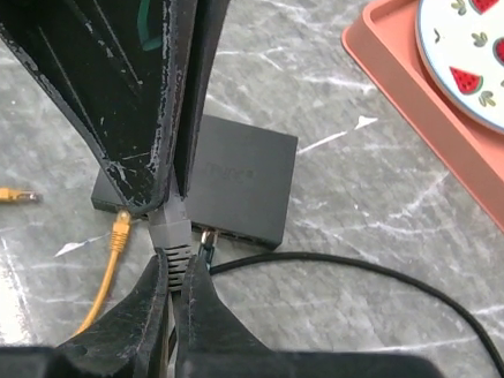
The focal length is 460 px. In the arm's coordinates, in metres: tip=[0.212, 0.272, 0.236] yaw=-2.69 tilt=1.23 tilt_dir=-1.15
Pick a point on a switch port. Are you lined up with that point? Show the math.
Switch port: pixel (246, 236)
Where the gripper would land, going straight down: (165, 332)
Offset right in the picture: about 0.063 m
Offset up in the picture: about 0.074 m
Picture right, in the arm's axes = (cos(yaw), sin(yaw)) = (cos(-2.69), sin(-2.69)) = (-0.900, -0.436)
Picture up, in the arm's axes = (-sin(yaw), cos(yaw)) = (0.436, -0.900)
Move = offset right * picture right + offset up * picture up = 0.063 * (-0.900, -0.436) + 0.074 * (0.436, -0.900) = (-0.024, -0.094) m
Goal = tip + move = (0.212, 0.272) + (-0.024, -0.094) = (0.188, 0.178) m
Distance to move = sqrt((-0.024)^2 + (-0.094)^2) = 0.097 m
Lined up (within 0.02 m)? 0.097 >= 0.02, so no
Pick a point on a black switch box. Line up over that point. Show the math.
Black switch box: pixel (238, 173)
Where the gripper would land, going straight down: (165, 332)
Offset right in the picture: about 0.057 m
Offset up in the picture: about 0.128 m
Picture right, in the arm's axes = (cos(yaw), sin(yaw)) = (cos(-2.69), sin(-2.69)) = (-0.900, -0.436)
Picture up, in the arm's axes = (-sin(yaw), cos(yaw)) = (0.436, -0.900)
Move = offset right * picture right + offset up * picture up = 0.057 * (-0.900, -0.436) + 0.128 * (0.436, -0.900) = (0.005, -0.140) m
Goal = tip + move = (0.212, 0.272) + (0.005, -0.140) = (0.217, 0.132) m
Distance to move = sqrt(0.005^2 + (-0.140)^2) = 0.140 m
Already lined up (within 0.02 m)? 0.140 >= 0.02, so no
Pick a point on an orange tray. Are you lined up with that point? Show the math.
Orange tray: pixel (416, 110)
Where the gripper would land, going straight down: (165, 332)
Offset right in the picture: about 0.234 m
Offset up in the picture: about 0.208 m
Picture right, in the arm's axes = (cos(yaw), sin(yaw)) = (cos(-2.69), sin(-2.69)) = (-0.900, -0.436)
Picture up, in the arm's axes = (-sin(yaw), cos(yaw)) = (0.436, -0.900)
Move = offset right * picture right + offset up * picture up = 0.234 * (-0.900, -0.436) + 0.208 * (0.436, -0.900) = (-0.120, -0.289) m
Goal = tip + move = (0.212, 0.272) + (-0.120, -0.289) = (0.092, -0.017) m
Distance to move = sqrt((-0.120)^2 + (-0.289)^2) = 0.313 m
Lined up (within 0.02 m)? 0.313 >= 0.02, so no
